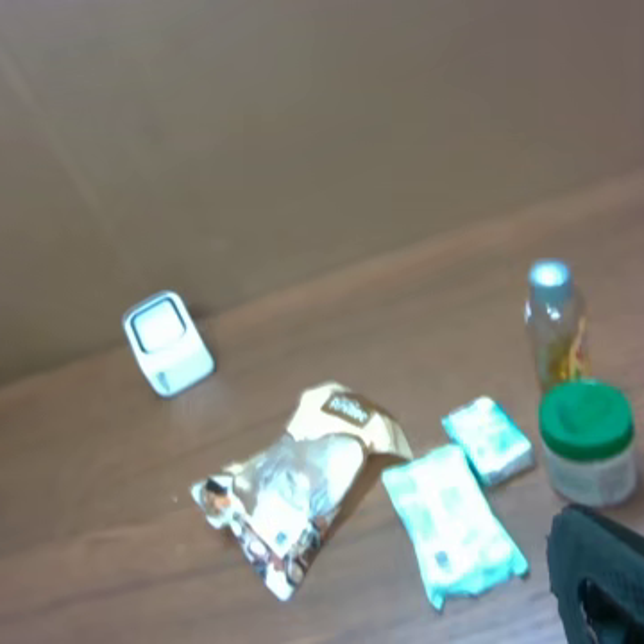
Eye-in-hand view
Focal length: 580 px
Given the gripper's current pointing direction, how far ahead of the fingertips is the green packet at <469, 557>?
1) 65.9 cm 2) 26.7 cm 3) 41.9 cm 4) 17.0 cm
2)
Please say if the green packet at <469, 557> is on the left or right of the tool.
1) right 2) left
1)
